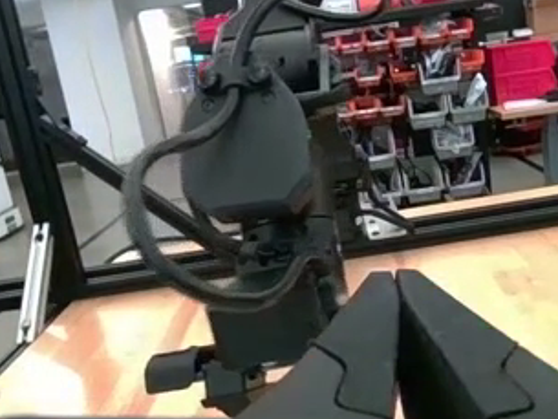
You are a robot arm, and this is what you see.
Need depth of the spot at (x=88, y=48) from the camera. [centimetres] Leave out the unit.
506.5
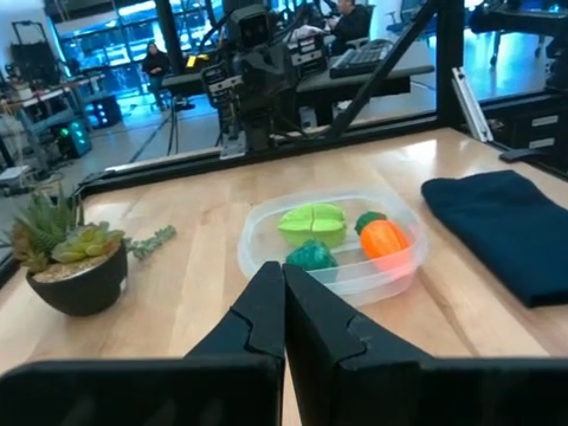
Need depth of the spot at (x=462, y=291) from the camera. [centimetres] Leave out the unit.
34.4
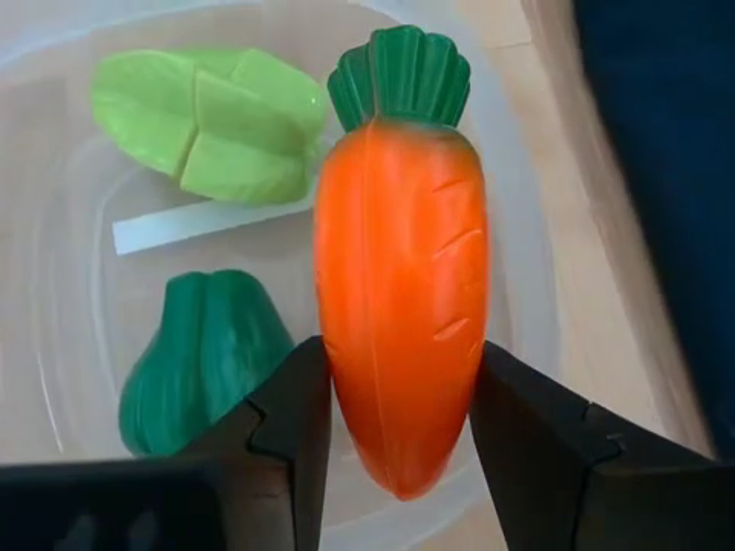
Need depth of the spot at (x=674, y=485) from the camera. [centimetres] Leave out the unit.
4.6
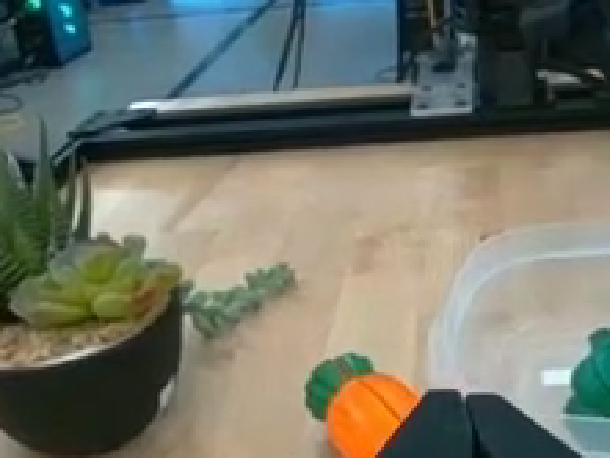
Need depth of the spot at (x=31, y=376) from the camera. [centimetres] Leave out the unit.
36.8
